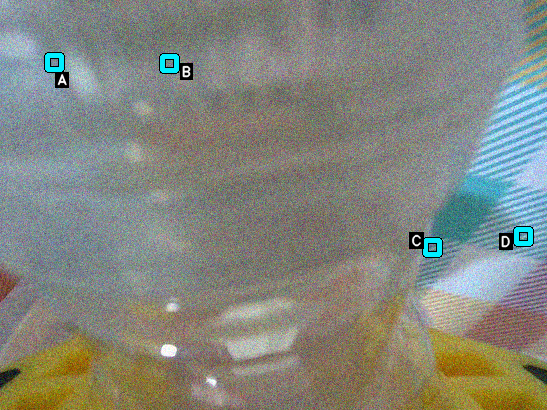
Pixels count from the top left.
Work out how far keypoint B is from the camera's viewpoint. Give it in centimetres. About 18.5 cm.
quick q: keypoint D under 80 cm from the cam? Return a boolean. True
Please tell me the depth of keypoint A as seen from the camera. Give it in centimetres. About 17.4 cm.
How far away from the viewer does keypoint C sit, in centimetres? About 38.5 cm.
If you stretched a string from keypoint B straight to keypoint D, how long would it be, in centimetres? About 38.4 cm.
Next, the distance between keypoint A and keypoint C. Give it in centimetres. About 38.8 cm.
